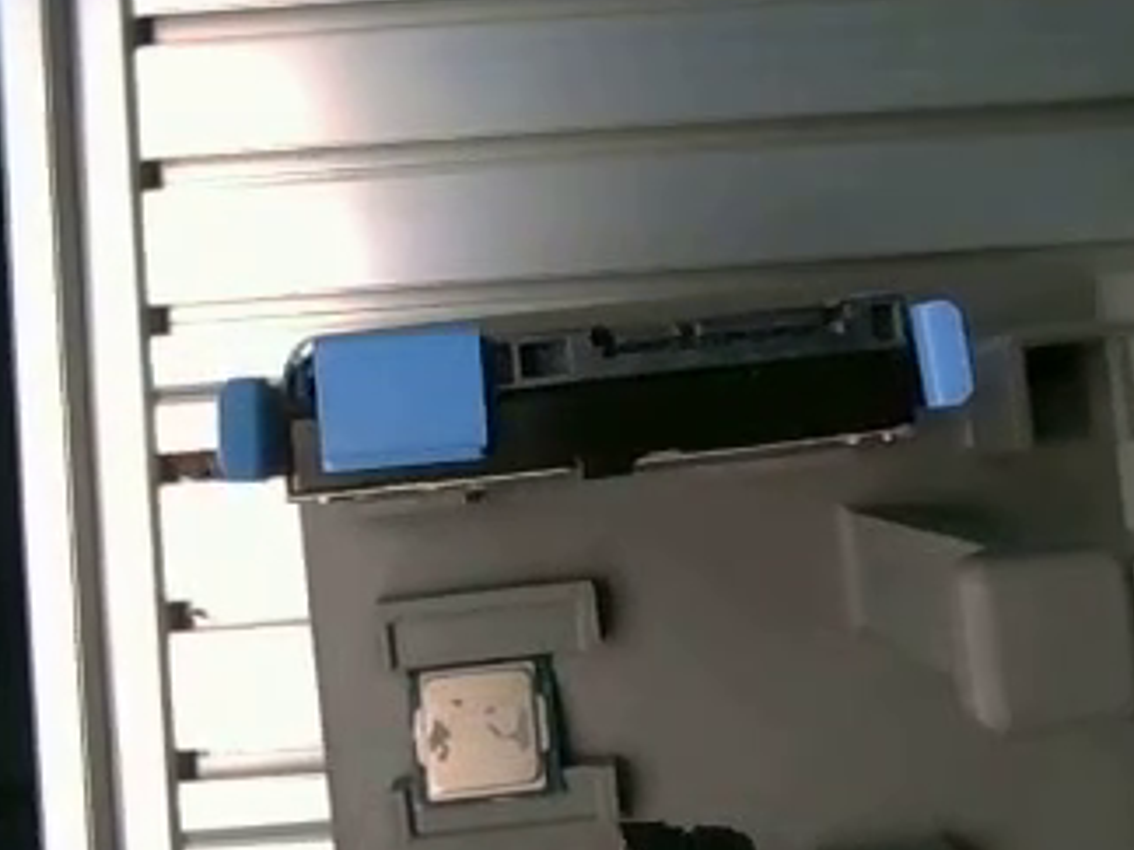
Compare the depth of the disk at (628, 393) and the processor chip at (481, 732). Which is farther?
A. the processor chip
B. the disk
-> A. the processor chip
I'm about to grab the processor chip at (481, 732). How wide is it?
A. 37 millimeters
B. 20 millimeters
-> A. 37 millimeters
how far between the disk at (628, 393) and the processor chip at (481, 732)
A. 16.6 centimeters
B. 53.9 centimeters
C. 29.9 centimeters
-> A. 16.6 centimeters
